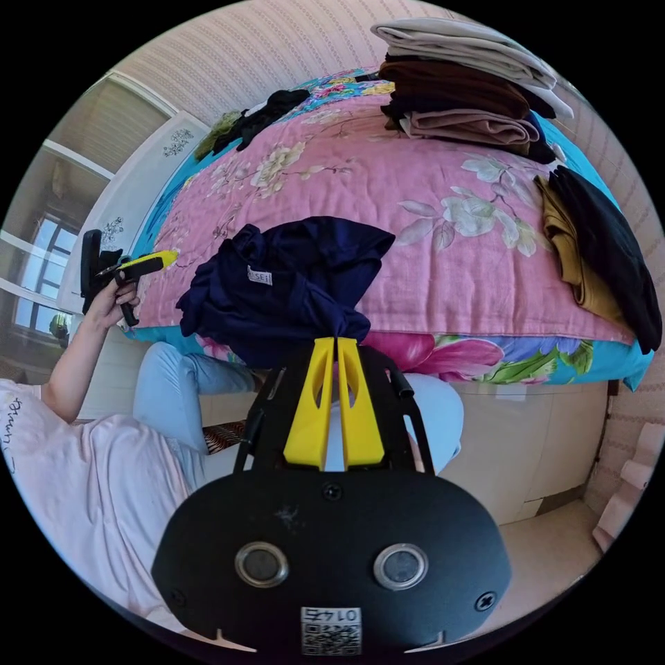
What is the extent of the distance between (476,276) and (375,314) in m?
0.125

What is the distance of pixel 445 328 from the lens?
18.9 centimetres

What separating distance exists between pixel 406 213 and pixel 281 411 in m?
0.259

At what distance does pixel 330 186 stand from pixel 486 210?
0.774 feet

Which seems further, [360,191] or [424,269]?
[360,191]

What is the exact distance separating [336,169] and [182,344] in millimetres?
542

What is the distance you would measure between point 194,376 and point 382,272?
0.578 meters

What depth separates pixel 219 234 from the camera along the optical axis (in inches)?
14.01

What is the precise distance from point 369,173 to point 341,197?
0.069 metres

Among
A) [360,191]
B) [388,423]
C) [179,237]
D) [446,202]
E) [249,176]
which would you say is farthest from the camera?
[179,237]

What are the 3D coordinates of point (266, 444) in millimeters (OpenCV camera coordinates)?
(-24, 37, 60)

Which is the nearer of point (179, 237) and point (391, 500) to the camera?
point (391, 500)

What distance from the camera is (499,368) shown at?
181 mm

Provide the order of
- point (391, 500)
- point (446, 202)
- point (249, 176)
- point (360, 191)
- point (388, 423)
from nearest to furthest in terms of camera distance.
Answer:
point (391, 500) < point (388, 423) < point (446, 202) < point (360, 191) < point (249, 176)

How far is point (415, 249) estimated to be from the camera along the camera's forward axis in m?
0.200

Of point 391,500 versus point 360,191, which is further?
point 360,191

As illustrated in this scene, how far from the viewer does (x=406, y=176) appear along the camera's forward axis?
0.217 m

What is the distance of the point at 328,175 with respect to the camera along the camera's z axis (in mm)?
266

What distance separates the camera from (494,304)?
0.540 feet

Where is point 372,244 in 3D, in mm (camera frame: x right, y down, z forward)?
(41, -102, 192)

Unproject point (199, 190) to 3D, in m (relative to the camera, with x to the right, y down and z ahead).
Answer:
(-0.506, -0.556, 0.494)

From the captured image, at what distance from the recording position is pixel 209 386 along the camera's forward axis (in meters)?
0.569

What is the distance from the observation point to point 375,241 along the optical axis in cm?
19.3
